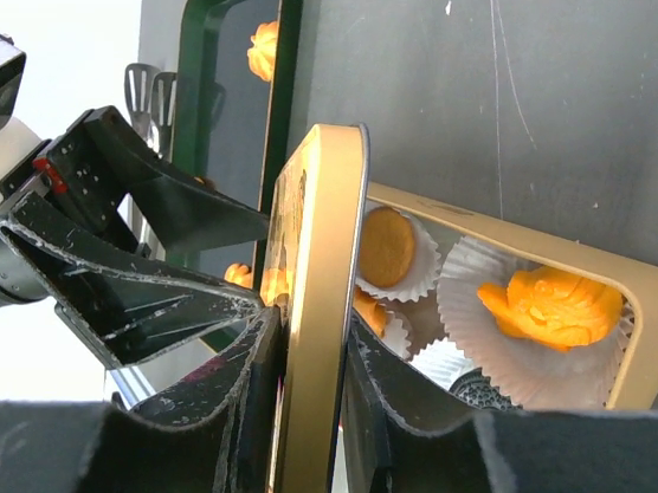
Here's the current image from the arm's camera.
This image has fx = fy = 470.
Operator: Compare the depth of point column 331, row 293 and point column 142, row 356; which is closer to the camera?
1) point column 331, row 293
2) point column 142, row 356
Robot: 1)
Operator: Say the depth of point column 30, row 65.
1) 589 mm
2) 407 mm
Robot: 1)
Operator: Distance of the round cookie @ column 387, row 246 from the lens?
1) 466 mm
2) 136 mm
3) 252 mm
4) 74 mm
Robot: 3)
